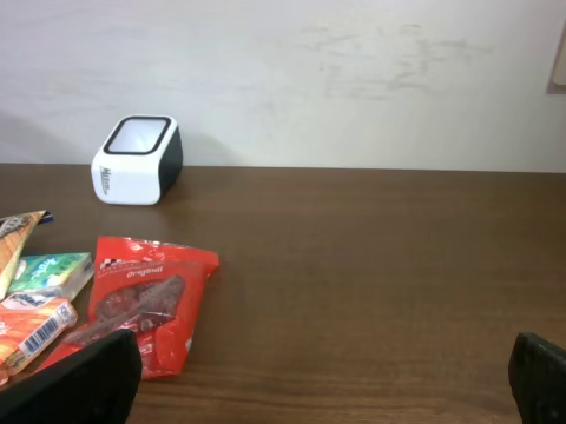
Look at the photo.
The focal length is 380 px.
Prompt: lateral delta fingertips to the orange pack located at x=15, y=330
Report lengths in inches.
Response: Left: 9.0 in

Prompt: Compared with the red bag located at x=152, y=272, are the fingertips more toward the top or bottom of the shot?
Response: Bottom

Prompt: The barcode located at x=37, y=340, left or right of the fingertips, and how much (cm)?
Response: Left: 21.5 cm

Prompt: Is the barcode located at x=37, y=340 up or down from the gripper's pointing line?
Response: Down

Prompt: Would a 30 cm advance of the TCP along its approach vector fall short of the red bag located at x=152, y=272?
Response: No

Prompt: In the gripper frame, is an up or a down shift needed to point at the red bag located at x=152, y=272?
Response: Down

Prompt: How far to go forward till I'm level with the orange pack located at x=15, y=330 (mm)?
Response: 144 mm

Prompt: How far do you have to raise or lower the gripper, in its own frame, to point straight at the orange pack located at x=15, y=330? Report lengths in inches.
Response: Down: 5.0 in

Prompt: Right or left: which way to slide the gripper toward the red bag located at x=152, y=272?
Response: Left

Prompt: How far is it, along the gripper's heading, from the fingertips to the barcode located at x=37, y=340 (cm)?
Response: 14.4 cm

